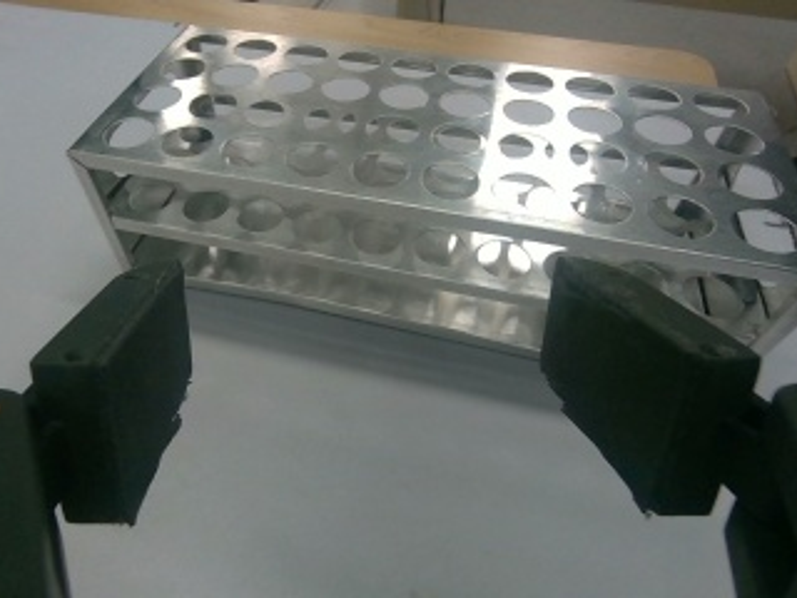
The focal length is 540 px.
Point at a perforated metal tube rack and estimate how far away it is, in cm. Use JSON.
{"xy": [369, 183], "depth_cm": 17.7}
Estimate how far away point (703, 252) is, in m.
0.154
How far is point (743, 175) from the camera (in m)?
0.181
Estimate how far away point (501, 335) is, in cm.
20.0
